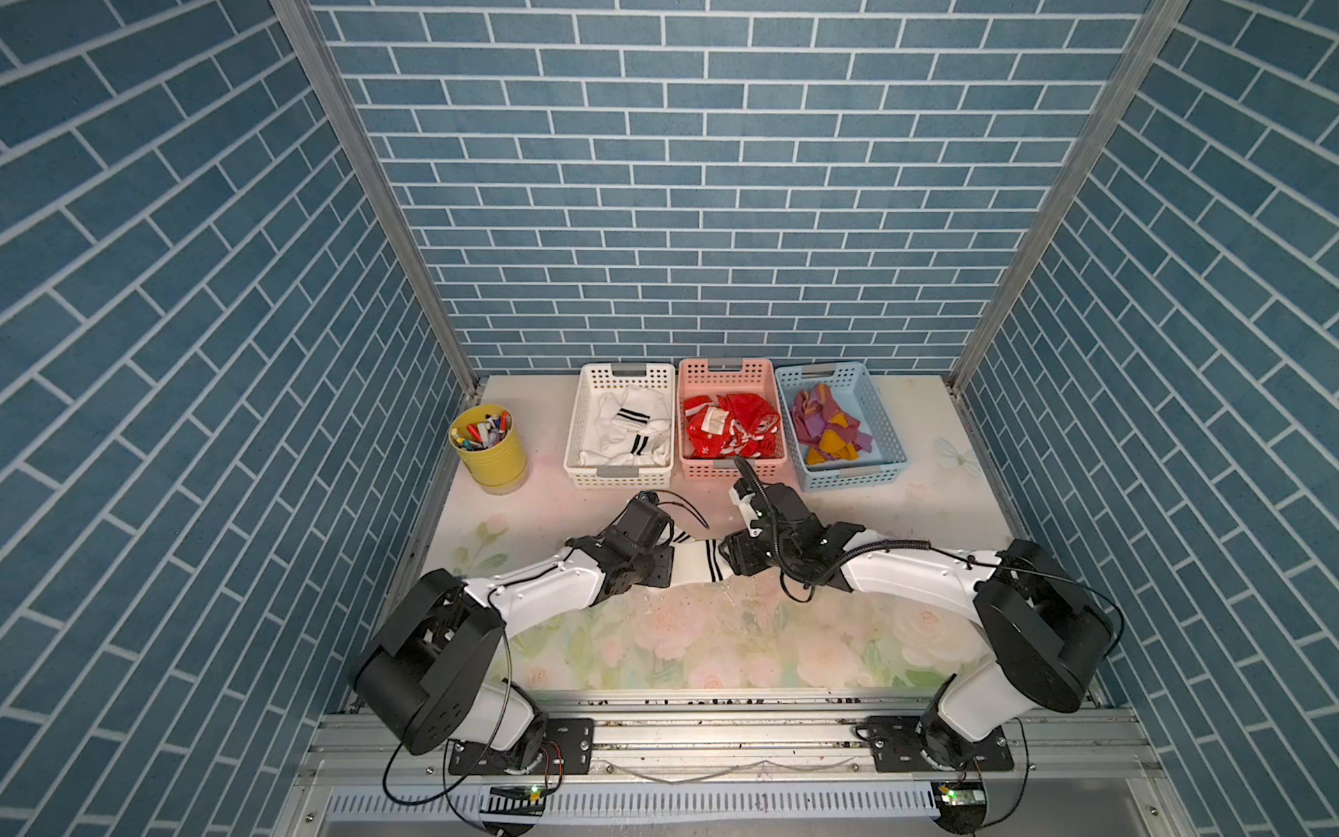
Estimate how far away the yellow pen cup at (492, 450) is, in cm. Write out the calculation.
Edges: (470, 406), (513, 493)
Real size ≈ 18.2 cm
Size in pixels = √((513 − 470)² + (493 − 406)²) = 97 px
Focal length ≈ 510 px
Distance from the camera = focal length × real size / size in pixels = 510 × 18.2 / 97 = 95.7 cm
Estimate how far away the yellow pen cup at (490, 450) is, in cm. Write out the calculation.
Edges: (464, 462), (515, 437)
Real size ≈ 10.7 cm
Size in pixels = √((515 − 464)² + (462 − 437)²) = 57 px
Distance from the camera = focal length × real size / size in pixels = 510 × 10.7 / 57 = 95.7 cm
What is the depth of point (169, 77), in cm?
54.6
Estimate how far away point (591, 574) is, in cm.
60.8
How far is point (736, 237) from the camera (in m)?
0.981
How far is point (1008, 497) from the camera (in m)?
1.091
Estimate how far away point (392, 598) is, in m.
0.946
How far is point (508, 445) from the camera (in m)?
0.939
